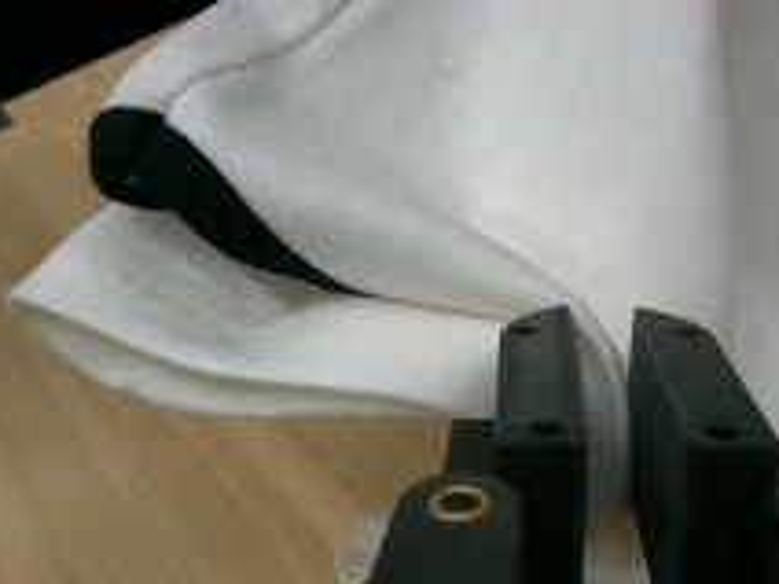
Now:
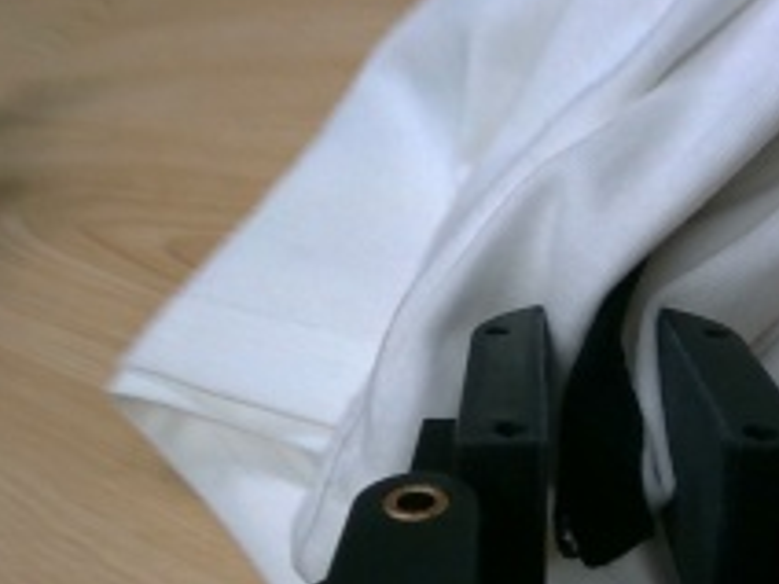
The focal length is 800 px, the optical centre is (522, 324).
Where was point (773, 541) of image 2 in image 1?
on the gripper
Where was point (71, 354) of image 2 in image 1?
[293, 469]
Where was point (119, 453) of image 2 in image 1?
out of view
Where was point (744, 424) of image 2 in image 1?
on the gripper
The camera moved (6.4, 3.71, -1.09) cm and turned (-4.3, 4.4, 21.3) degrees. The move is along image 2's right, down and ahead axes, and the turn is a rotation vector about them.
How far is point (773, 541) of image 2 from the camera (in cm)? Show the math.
In image 1: it moves with the camera, so can't triangulate
Depth ≈ 7.4 cm
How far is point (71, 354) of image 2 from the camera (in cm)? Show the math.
In image 1: (293, 469)
Lens distortion: small
With the camera's turn undone = (293, 469) rotated by (4.3, -4.4, -21.3) degrees = (289, 496)
Parallax in x = 289 - 71 = 218 px
Pixels from centre = 289 - 522 = -233 px
Depth = (focal length * move right - pixels from centre * move ahead) / parallax = (800 * 6.4 - (-233) * (-1.09)) / 218 = (5120 - 253.97) / 218 = 4866.03 / 218 = 22.3 cm
